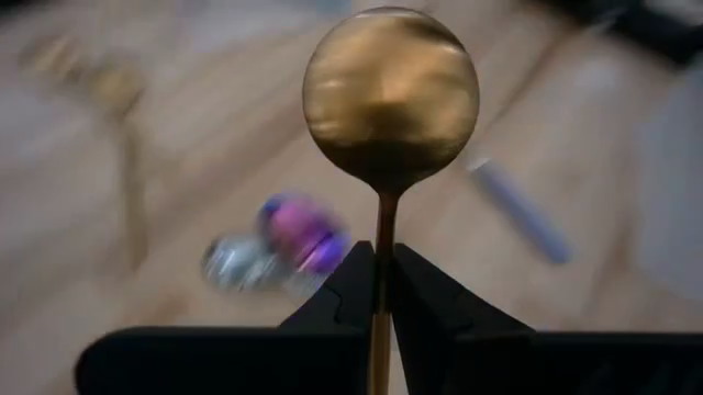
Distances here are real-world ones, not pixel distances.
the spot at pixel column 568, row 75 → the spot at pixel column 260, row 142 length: 33.8cm
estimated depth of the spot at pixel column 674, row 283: 27.6cm
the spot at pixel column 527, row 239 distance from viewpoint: 27.6cm
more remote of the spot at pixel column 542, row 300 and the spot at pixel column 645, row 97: the spot at pixel column 645, row 97
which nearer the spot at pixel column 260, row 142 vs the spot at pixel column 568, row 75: the spot at pixel column 260, row 142
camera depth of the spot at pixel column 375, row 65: 8.3cm
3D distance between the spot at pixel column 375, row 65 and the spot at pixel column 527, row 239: 24.1cm
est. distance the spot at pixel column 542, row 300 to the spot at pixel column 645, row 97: 29.3cm
